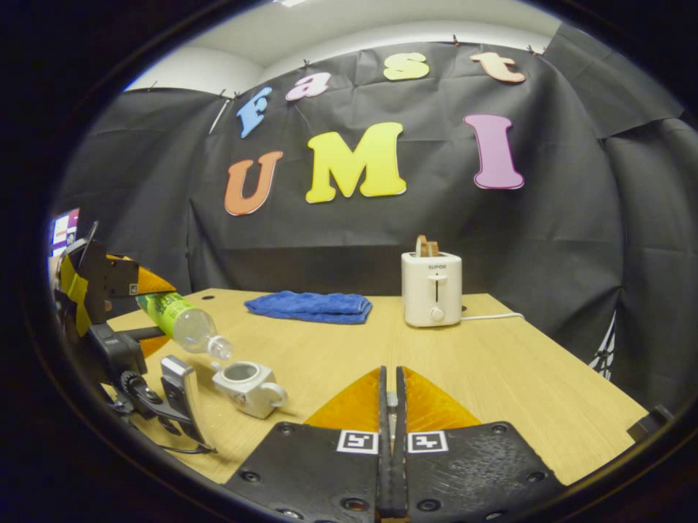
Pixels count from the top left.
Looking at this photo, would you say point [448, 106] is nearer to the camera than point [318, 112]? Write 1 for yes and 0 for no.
1

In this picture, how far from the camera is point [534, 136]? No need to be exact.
I'd say 455 mm.

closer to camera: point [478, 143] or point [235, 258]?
The nearer one is point [478, 143].

